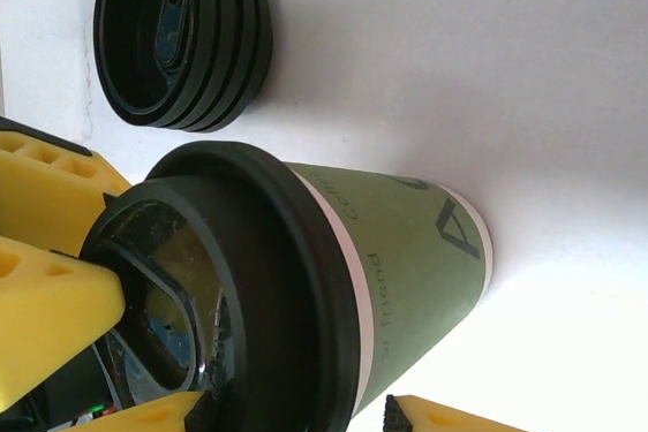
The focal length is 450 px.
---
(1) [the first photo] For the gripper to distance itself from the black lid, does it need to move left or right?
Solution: right
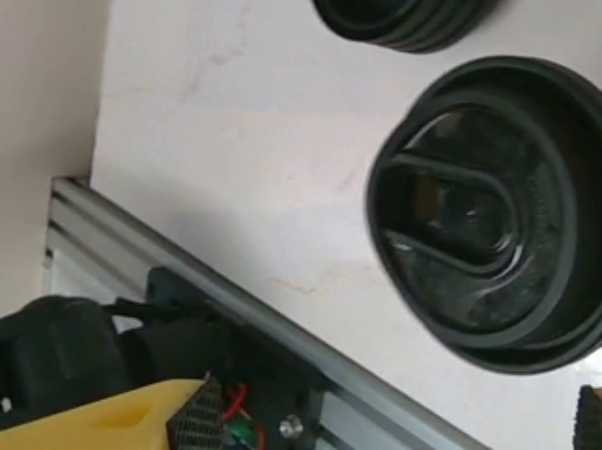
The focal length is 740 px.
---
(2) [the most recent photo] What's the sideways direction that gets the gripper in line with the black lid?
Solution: right
